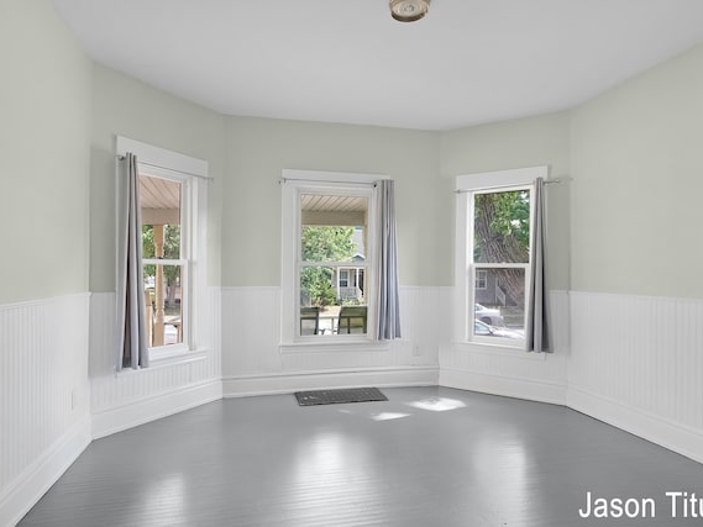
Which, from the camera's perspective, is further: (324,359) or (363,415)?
(324,359)

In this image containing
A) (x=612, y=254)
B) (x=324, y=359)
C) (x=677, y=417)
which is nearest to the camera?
(x=677, y=417)

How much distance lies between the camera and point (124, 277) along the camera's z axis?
351 centimetres

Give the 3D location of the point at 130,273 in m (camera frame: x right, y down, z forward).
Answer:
(-1.71, 0.08, 3.55)

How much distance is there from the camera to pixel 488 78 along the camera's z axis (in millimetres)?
3818

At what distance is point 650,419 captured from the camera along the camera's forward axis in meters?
3.60

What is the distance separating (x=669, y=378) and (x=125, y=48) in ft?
15.1

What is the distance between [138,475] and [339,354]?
8.04ft

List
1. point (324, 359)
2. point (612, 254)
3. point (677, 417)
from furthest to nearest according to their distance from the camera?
point (324, 359) > point (612, 254) > point (677, 417)

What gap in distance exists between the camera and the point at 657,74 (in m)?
3.59

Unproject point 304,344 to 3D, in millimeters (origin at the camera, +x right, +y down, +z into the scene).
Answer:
(-494, 853, 4845)

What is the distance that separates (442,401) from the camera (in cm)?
451

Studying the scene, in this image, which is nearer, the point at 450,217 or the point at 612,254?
the point at 612,254

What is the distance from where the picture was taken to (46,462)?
2.68 metres

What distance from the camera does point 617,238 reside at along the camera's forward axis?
398 centimetres

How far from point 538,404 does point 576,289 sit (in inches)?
45.6

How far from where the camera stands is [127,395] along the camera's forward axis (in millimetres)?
3701

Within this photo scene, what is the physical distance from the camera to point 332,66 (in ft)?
11.8

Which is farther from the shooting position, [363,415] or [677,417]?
[363,415]

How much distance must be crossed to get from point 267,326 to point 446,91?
9.26 feet

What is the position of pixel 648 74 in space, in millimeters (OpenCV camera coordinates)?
(2314, -1477, 3682)

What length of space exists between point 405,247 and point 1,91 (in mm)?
3775

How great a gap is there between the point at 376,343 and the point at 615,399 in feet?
7.39
